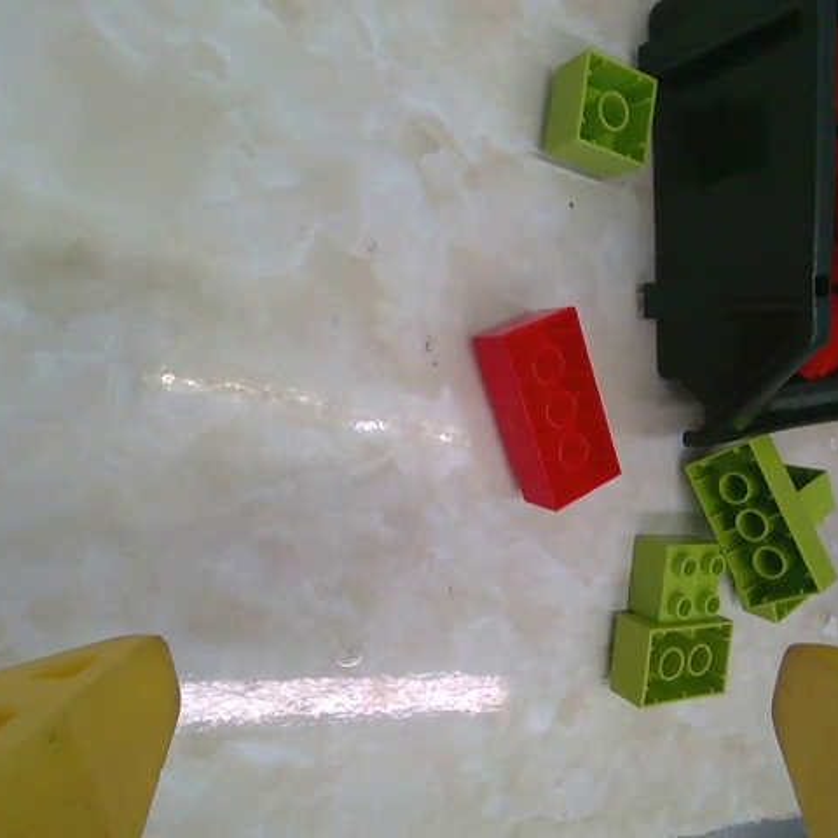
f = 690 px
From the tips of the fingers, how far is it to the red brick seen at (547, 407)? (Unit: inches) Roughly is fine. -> 6 inches
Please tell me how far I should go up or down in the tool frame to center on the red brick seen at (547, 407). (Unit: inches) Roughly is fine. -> down by 1 inch
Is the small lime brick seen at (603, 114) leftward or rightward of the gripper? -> right
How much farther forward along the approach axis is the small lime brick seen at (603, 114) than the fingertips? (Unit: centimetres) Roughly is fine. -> 20 centimetres
